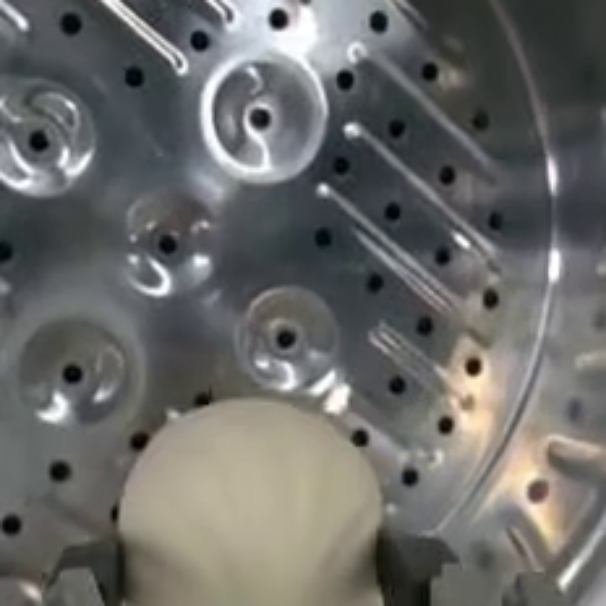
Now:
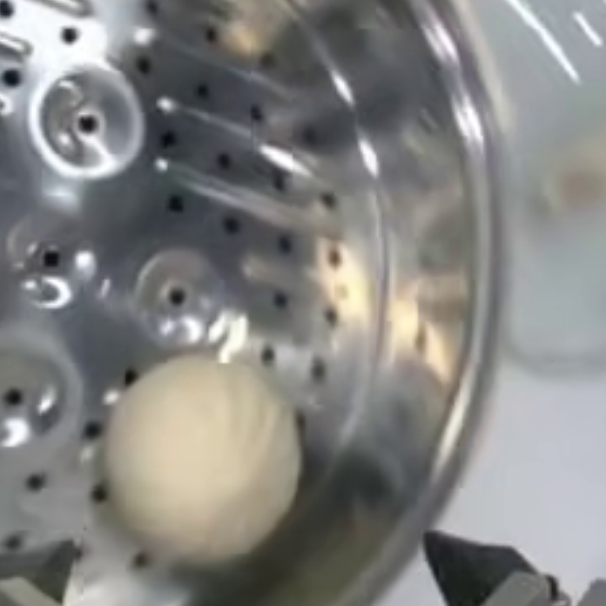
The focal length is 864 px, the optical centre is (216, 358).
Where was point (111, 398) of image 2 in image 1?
[172, 414]
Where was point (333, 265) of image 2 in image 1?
[469, 370]
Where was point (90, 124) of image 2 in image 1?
[263, 119]
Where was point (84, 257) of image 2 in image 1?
[204, 257]
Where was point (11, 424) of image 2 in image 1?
[59, 399]
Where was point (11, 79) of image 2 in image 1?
[199, 42]
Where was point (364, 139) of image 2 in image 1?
[556, 245]
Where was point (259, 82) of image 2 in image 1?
[463, 141]
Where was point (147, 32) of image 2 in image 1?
[361, 46]
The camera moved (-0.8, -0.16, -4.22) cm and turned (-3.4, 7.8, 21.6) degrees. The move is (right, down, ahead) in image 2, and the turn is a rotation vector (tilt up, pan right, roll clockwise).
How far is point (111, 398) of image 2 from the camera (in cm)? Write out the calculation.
In image 1: (172, 414)
Lens distortion: small
Corrected for the turn = (172, 414) rotated by (3.4, -7.8, -21.6) degrees = (70, 399)
Disparity in x = 70 - 111 = -41 px
Pixels from centre = 70 - 216 = -146 px
Depth = (focal length * move right - pixels from centre * move ahead) / disparity = (864 * (-0.8) - (-146) * (-4.22)) / (-41) = (-691.2 - 616.12) / (-41) = -1307.32 / (-41) = 31.9 cm
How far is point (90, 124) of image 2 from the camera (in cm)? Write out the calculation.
In image 1: (263, 119)
Lens distortion: small
Corrected for the turn = (263, 119) rotated by (3.4, -7.8, -21.6) degrees = (44, 83)
Disparity in x = 44 - 90 = -46 px
Pixels from centre = 44 - 216 = -172 px
Depth = (focal length * move right - pixels from centre * move ahead) / disparity = (864 * (-0.8) - (-172) * (-4.22)) / (-46) = (-691.2 - 725.84) / (-46) = -1417.04 / (-46) = 30.8 cm
